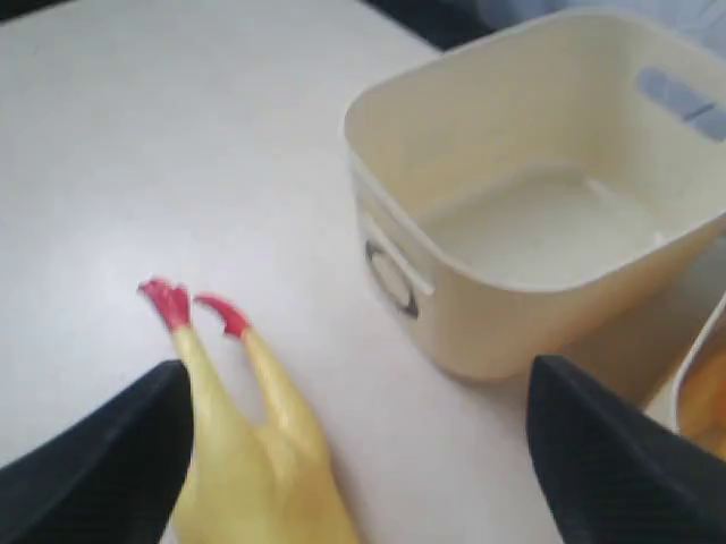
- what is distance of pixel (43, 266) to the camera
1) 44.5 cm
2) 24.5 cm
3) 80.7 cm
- 1) 44.5 cm
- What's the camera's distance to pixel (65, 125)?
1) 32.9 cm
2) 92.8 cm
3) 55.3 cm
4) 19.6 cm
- 3) 55.3 cm
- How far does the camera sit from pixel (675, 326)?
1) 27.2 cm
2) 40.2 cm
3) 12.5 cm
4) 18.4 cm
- 2) 40.2 cm
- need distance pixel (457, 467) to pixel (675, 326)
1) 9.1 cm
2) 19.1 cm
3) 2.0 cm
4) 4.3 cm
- 2) 19.1 cm
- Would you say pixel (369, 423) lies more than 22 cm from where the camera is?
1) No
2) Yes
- 2) Yes
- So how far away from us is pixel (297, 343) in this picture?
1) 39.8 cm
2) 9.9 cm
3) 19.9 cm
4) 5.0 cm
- 1) 39.8 cm
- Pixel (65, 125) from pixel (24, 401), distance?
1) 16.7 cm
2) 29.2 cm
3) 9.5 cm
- 2) 29.2 cm
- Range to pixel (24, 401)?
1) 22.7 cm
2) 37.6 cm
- 2) 37.6 cm
